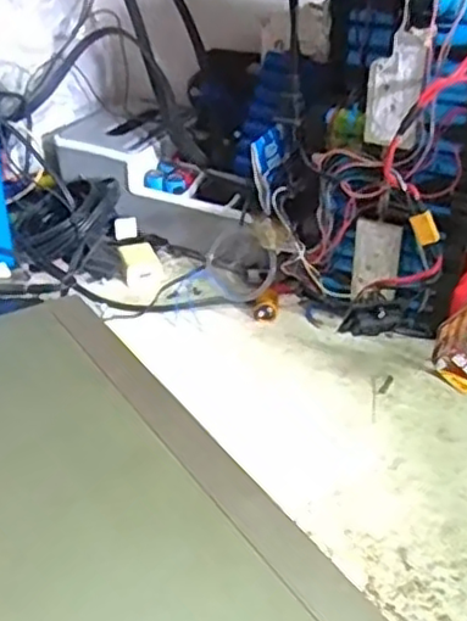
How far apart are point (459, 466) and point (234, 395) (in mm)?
175

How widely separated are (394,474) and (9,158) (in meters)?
0.546

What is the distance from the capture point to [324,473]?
1.723 ft

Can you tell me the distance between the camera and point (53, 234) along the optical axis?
70.9 cm

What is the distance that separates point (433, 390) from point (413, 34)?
0.271 meters

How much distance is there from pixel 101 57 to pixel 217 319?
15.20 inches

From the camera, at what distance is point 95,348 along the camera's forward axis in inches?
21.03

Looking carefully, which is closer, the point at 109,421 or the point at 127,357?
the point at 109,421

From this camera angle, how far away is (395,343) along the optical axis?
0.663 metres

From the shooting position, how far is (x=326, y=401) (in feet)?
1.946

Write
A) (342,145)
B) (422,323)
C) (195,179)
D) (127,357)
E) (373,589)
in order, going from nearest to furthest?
1. (373,589)
2. (127,357)
3. (342,145)
4. (422,323)
5. (195,179)

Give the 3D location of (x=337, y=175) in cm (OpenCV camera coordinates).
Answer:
(8.5, -11.1, 62.0)

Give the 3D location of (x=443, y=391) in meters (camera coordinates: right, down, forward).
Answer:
(0.168, 0.066, 0.603)

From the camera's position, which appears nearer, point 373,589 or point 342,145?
point 373,589

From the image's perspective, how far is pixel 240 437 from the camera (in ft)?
1.798

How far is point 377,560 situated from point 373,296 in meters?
0.221

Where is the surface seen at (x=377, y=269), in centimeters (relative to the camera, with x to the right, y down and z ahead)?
(12.3, -3.5, 64.7)

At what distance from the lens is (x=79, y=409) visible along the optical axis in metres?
0.485

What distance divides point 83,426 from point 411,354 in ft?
1.013

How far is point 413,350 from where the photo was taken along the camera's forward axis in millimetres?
656

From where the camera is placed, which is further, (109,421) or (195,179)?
(195,179)

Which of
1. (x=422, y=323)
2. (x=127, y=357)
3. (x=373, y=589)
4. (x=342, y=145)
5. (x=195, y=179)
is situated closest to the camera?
(x=373, y=589)

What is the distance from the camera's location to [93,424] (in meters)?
0.475
